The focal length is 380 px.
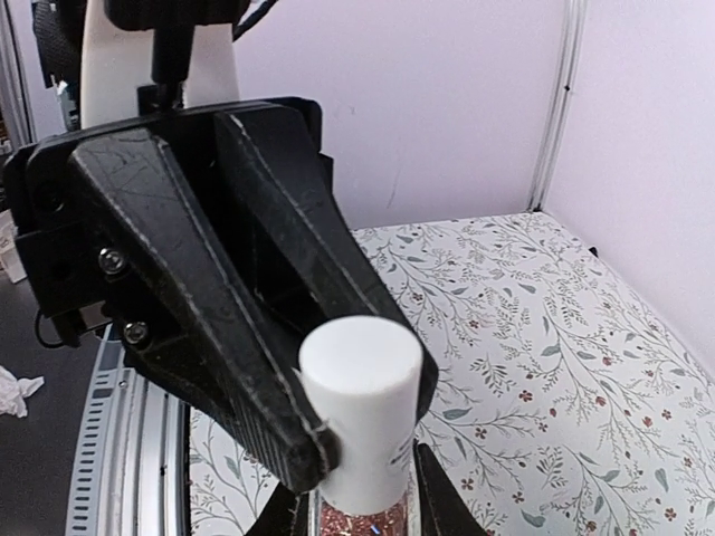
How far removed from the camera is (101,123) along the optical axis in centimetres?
8.6

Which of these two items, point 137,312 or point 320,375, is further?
point 137,312

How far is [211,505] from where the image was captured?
292 mm

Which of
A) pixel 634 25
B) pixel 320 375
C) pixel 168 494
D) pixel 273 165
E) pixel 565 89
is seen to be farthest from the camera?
pixel 565 89

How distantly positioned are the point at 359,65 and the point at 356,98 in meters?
0.059

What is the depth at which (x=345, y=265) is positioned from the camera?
6.2 centimetres

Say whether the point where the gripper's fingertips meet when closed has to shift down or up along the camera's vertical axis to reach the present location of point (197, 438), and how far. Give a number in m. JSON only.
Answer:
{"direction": "down", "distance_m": 0.129}

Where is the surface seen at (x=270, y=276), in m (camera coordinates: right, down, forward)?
(-0.021, 0.003, 0.089)

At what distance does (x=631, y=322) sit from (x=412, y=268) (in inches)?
14.73

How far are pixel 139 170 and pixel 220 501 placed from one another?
0.347 metres

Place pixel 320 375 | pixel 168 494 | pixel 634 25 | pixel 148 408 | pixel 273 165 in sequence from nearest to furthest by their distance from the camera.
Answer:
pixel 320 375, pixel 273 165, pixel 168 494, pixel 148 408, pixel 634 25

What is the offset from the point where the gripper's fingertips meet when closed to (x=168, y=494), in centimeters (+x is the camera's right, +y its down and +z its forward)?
(-18.7, 17.1, 20.0)

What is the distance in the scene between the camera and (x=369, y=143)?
0.660m

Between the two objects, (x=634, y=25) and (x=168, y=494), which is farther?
(x=634, y=25)

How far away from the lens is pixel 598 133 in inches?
23.89

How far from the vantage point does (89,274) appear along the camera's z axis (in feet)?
0.275

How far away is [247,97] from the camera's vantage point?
1.825 ft

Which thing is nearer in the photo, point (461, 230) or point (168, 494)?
point (168, 494)

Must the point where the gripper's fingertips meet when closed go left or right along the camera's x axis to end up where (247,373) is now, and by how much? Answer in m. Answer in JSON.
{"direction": "left", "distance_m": 0.016}

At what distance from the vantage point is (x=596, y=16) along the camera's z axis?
52.4 cm

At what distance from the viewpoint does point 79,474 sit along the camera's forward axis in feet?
0.944

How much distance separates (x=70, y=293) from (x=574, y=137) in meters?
0.835

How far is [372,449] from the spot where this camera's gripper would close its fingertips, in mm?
52

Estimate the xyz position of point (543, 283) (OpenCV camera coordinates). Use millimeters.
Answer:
(301, 28, 572)

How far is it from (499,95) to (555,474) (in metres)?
0.647

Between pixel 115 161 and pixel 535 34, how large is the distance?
30.91 inches

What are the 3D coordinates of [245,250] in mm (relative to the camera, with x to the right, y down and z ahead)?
(-27, -4, 88)
